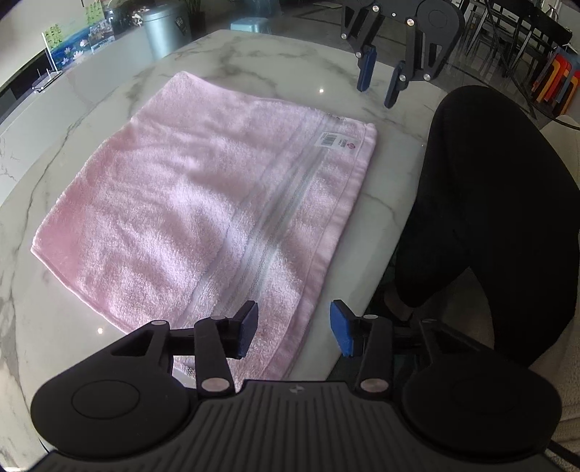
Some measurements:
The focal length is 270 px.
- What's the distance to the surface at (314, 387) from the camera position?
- 6.1 cm.
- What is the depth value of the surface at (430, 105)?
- 31.5 cm.
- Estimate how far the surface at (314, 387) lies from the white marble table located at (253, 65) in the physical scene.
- 44.0 cm.
